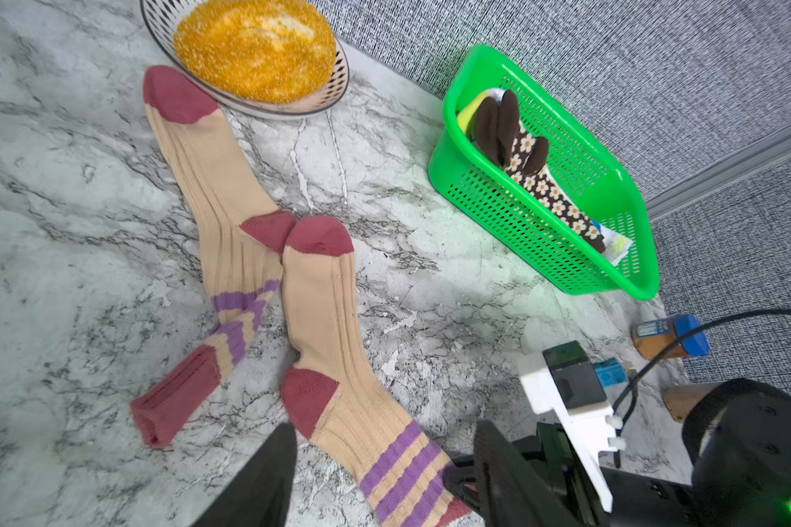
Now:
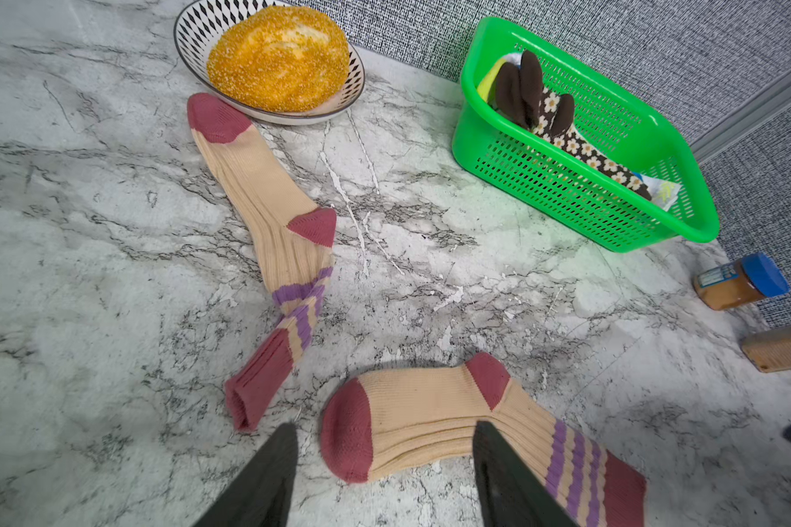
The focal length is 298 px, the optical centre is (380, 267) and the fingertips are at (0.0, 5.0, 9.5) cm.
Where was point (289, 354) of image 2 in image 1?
[216, 370]
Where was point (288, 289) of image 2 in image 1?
[228, 296]
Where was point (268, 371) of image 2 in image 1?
[185, 391]
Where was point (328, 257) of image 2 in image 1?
[278, 266]
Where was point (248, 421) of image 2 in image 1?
[158, 438]
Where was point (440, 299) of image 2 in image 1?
[392, 322]
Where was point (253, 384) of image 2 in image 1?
[164, 405]
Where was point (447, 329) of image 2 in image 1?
[394, 354]
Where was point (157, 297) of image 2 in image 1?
[76, 286]
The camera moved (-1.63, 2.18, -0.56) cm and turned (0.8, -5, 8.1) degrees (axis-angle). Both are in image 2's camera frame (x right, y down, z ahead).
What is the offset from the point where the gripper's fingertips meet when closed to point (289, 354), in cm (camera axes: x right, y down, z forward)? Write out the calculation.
Match in image 1: (216, 370)
Lens distortion: small
Without the rotation = (216, 370) rotated by (-0.8, 5, -8.1) degrees = (263, 390)
Disparity in y = 390 - 354 = 36 px
Pixels from centre = 390 - 267 = 123 px
Depth = (focal length * move down - pixels from centre * move ahead) / disparity = (298 * 2.18 - 123 * (-0.56)) / 36 = (649.64 - (-68.88)) / 36 = 718.52 / 36 = 20.0 cm
Right of the camera ~ -6.1 cm
Down from the camera ~ 5.5 cm
From the fingertips = (right, down, depth) - fingertips = (-6.1, 5.5, 20.0) - (0.0, 5.0, 9.5) = (-6.1, 0.5, 10.5) cm
Between the fingers? no
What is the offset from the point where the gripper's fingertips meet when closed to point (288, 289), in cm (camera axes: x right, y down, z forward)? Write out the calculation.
Match in image 1: (228, 296)
Lens distortion: small
Without the rotation = (228, 296) rotated by (-0.8, 5, -8.1) degrees = (265, 318)
Disparity in y = 318 - 289 = 29 px
Pixels from centre = 318 - 267 = 51 px
Depth = (focal length * move down - pixels from centre * move ahead) / disparity = (298 * 2.18 - 51 * (-0.56)) / 29 = (649.64 - (-28.56)) / 29 = 678.2 / 29 = 23.4 cm
Right of the camera = (x - centre x) * depth / focal length = (288 - 380) * 23.4 / 298 = -7.2 cm
Down from the camera = (y - centre y) * depth / focal length = (289 - 267) * 23.4 / 298 = 1.7 cm
From the fingertips = (right, down, depth) - fingertips = (-7.2, 1.7, 23.4) - (0.0, 5.0, 9.5) = (-7.2, -3.3, 13.9) cm
Between the fingers? no
